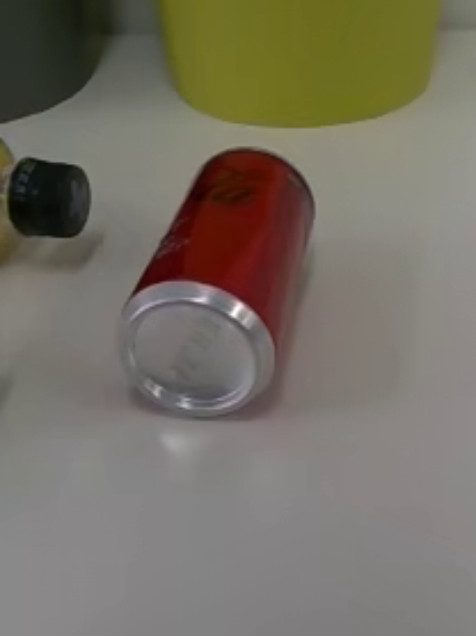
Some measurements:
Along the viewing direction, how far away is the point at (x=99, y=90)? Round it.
Around 0.57 m
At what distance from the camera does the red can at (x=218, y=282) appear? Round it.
Around 0.28 m
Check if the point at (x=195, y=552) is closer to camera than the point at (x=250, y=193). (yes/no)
Yes
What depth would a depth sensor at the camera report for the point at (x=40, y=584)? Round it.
Around 0.25 m
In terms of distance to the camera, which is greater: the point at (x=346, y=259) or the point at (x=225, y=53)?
The point at (x=225, y=53)
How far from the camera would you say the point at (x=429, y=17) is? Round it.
Around 0.50 m
